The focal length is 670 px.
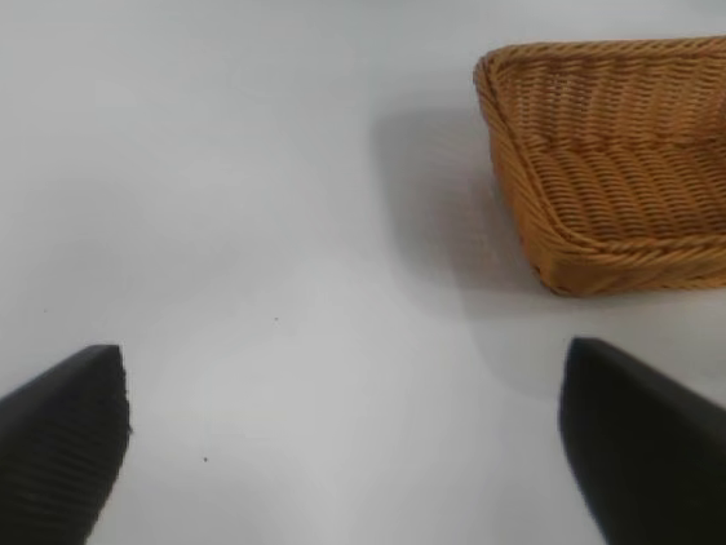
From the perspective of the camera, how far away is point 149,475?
1.169 feet

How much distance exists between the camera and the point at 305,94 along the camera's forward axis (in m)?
0.56

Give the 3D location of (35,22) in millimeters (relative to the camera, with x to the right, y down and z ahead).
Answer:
(-293, -224, 589)

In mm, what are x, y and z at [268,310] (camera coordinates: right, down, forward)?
(-60, 24, 424)

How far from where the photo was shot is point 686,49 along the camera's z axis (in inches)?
18.67

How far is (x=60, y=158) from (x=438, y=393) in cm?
32.5

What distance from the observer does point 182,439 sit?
1.212ft

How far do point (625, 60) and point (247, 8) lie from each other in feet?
1.14

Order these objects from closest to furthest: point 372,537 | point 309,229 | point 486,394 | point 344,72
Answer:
point 372,537
point 486,394
point 309,229
point 344,72

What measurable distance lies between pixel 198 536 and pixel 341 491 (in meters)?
0.07

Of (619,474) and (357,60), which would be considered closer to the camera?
(619,474)

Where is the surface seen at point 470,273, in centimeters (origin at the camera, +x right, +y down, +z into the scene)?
(7.3, 0.0, 45.3)

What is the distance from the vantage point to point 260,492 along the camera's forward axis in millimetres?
355

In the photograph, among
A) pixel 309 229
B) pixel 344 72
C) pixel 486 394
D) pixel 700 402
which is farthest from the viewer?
pixel 344 72

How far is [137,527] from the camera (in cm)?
34.1

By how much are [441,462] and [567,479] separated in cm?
6.9

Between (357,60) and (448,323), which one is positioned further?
(357,60)

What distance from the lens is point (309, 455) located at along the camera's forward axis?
369 millimetres

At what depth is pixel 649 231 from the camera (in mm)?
472

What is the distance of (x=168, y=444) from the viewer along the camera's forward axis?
367 mm

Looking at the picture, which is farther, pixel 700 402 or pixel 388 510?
pixel 388 510

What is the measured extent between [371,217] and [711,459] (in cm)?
40.3

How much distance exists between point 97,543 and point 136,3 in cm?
48.5
